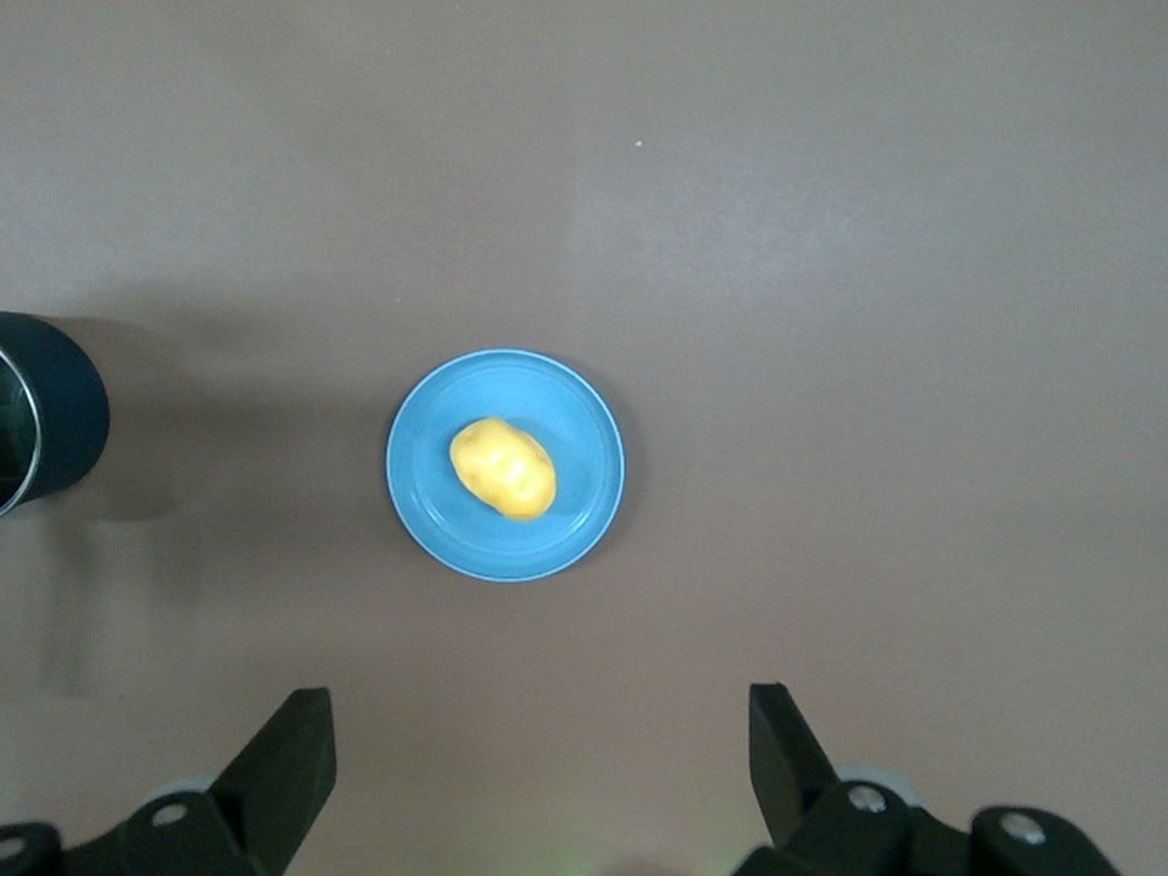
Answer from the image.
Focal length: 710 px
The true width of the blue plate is 7.7 inches.
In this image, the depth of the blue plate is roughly 22.9 inches.
